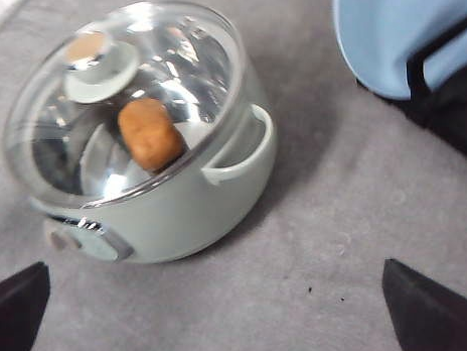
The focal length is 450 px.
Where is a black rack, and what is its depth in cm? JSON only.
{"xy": [447, 111], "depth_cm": 43.6}
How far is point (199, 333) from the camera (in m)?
0.407
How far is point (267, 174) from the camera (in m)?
0.428
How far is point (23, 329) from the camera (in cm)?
9.9
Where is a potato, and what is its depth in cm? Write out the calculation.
Location: (154, 142)
Edges: (128, 145), (170, 120)
Apparent size = √((170 - 128)² + (145 - 120)²) = 49 px
Real size ≈ 4.8 cm
Distance = focal length · real size / apparent size = 450 · 4.8 / 49 = 44.1 cm
